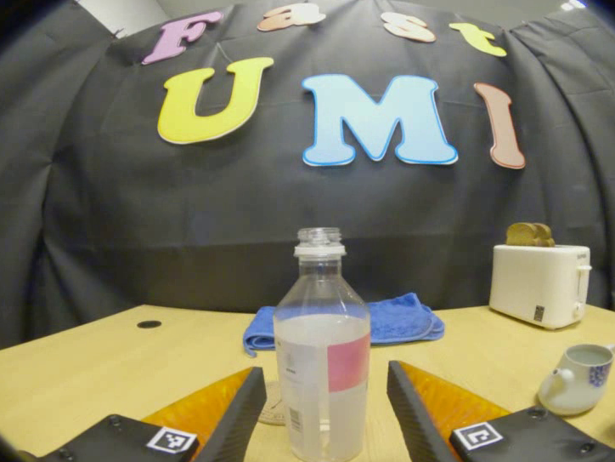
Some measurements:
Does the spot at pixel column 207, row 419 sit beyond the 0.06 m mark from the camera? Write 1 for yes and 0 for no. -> 1
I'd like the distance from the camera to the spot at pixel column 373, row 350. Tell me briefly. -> Maybe 0.385 m.
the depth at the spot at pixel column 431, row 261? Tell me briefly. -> 0.570 m, roughly.
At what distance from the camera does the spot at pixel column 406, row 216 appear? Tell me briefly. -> Roughly 0.578 m from the viewpoint.
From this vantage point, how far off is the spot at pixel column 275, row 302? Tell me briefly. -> Around 0.600 m.
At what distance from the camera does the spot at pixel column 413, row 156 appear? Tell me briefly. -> Maybe 0.582 m.
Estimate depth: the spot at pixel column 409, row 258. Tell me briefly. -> Estimated at 0.574 m.
